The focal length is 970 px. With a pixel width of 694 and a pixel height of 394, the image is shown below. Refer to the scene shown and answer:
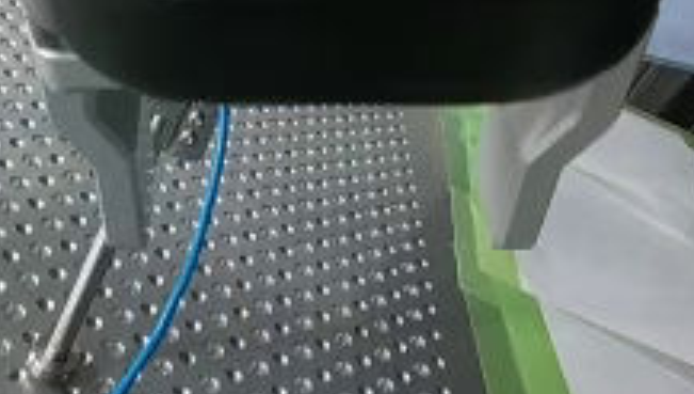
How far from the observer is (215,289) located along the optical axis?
1.409 feet

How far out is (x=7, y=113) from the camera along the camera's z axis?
0.46 meters

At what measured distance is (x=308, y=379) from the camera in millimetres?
407

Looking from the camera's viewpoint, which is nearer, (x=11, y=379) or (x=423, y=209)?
(x=11, y=379)

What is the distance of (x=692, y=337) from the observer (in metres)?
0.62

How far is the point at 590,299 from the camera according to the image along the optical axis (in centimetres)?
59.9

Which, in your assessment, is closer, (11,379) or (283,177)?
(11,379)

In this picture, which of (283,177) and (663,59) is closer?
(283,177)

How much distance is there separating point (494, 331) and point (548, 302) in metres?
0.07

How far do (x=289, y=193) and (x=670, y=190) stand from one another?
46.5cm

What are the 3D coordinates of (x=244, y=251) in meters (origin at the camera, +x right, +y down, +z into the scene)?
(-0.048, 0.026, 0.459)

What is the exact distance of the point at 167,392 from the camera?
1.186ft

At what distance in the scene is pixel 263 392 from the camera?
0.39 meters

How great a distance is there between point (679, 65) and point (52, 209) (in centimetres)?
73.0

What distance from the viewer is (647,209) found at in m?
0.80

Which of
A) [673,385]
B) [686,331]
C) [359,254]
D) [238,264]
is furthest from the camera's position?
[686,331]

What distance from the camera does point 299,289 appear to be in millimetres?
456

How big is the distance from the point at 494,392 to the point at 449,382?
0.98 inches

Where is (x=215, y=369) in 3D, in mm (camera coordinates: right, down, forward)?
(-52, 69, 384)

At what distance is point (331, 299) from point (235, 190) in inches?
3.20

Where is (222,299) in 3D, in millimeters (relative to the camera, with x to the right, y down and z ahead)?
(-54, 45, 422)

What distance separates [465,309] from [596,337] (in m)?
0.09

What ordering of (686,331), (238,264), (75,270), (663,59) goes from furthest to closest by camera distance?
(663,59) > (686,331) > (238,264) > (75,270)
